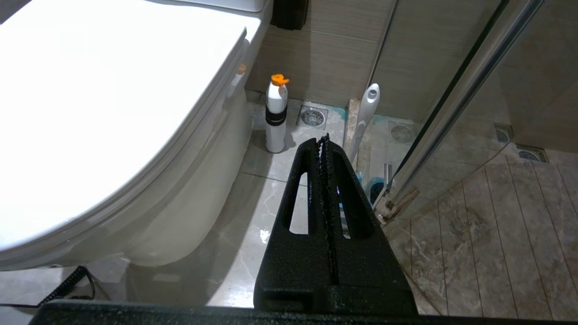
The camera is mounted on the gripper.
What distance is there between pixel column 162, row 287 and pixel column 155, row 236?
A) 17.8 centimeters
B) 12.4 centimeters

A

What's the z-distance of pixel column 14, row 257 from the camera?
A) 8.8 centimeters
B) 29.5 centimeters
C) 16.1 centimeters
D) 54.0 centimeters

B

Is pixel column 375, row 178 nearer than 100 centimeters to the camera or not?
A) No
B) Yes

B

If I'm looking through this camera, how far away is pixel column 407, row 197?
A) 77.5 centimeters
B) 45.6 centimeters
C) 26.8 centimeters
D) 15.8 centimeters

B

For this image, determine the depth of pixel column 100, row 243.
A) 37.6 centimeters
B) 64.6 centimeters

A

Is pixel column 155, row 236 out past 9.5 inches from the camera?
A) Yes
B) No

A

